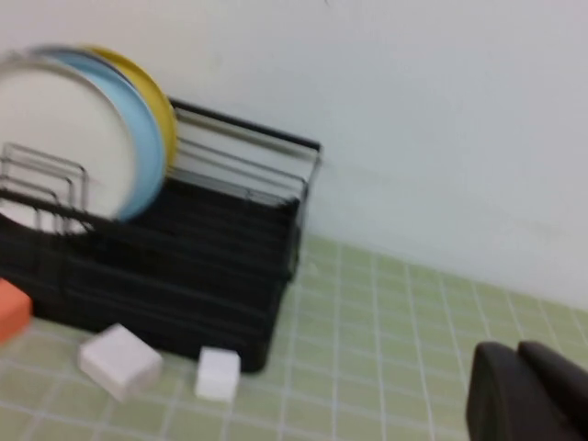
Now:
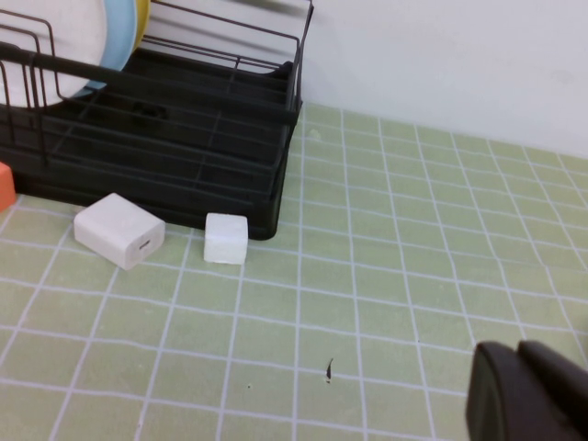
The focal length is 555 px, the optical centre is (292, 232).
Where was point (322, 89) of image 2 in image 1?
[322, 223]
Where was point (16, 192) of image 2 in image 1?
[32, 316]
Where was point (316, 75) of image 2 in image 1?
[318, 211]
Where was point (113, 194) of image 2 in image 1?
[118, 324]
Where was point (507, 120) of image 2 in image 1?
[492, 266]
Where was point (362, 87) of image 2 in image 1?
[359, 225]
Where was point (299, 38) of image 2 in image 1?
[306, 180]
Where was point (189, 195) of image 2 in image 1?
[188, 330]
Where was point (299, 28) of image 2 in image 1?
[306, 171]
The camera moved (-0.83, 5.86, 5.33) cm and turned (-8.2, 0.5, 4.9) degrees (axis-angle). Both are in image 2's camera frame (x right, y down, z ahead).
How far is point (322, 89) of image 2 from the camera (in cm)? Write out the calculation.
Match in image 1: (322, 223)
Lens distortion: small
Without the rotation = (322, 223) rotated by (8.2, -0.5, -4.9) degrees = (313, 141)
Parallax in y = 141 - 89 = 52 px
Pixels from centre = 141 - 232 = -91 px
Depth = (focal length × move down - pixels from centre × move ahead) / parallax = (555 × 5.86 - (-91) × 5.33) / 52 = (3252.3 - (-485.03)) / 52 = 3737.33 / 52 = 71.9 cm
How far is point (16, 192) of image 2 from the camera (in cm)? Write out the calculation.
Match in image 1: (32, 316)
Lens distortion: small
Without the rotation = (32, 316) rotated by (8.2, -0.5, -4.9) degrees = (34, 258)
Parallax in y = 258 - 192 = 66 px
Pixels from centre = 258 - 232 = 26 px
Depth = (focal length × move down - pixels from centre × move ahead) / parallax = (555 × 5.86 - 26 × 5.33) / 66 = (3252.3 - 138.58) / 66 = 3113.72 / 66 = 47.2 cm
